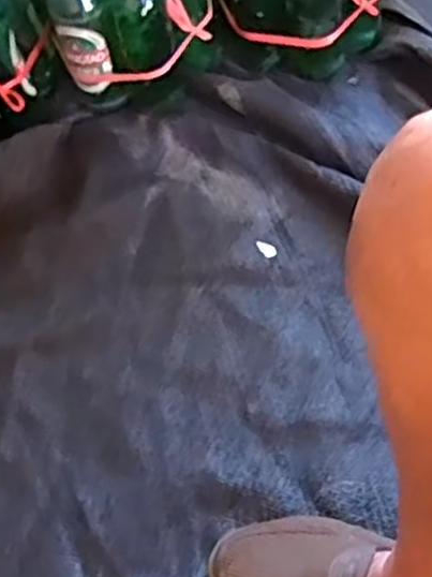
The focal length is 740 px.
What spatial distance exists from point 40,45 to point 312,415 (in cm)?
60.4

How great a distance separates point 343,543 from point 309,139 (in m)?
0.487

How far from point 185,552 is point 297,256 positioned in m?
0.363

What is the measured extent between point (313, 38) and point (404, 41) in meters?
0.130

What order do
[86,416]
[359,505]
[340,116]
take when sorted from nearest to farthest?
[359,505], [86,416], [340,116]

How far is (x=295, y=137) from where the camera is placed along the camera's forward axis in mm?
930

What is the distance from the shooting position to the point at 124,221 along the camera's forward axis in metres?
0.942

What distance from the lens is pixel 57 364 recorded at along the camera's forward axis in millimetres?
857

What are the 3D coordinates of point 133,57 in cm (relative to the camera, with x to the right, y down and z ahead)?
(-9.9, -28.1, 95.3)

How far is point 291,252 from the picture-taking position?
2.922 feet

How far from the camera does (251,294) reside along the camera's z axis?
866 millimetres

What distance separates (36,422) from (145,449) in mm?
129

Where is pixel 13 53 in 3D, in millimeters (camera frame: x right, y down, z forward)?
(-242, -282, 950)

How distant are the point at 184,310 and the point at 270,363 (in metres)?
0.124

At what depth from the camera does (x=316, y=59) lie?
998 millimetres

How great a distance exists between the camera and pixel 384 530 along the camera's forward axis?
71.2 cm

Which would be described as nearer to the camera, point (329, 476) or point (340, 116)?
point (329, 476)

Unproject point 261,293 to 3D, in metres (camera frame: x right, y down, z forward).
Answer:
(0.054, 0.007, 0.867)

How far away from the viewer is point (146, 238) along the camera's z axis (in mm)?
920

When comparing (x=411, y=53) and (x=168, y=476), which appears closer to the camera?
(x=168, y=476)

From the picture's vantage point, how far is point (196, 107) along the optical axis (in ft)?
3.296

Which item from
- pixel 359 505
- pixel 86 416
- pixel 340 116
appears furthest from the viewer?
pixel 340 116

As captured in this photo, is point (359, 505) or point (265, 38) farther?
point (265, 38)
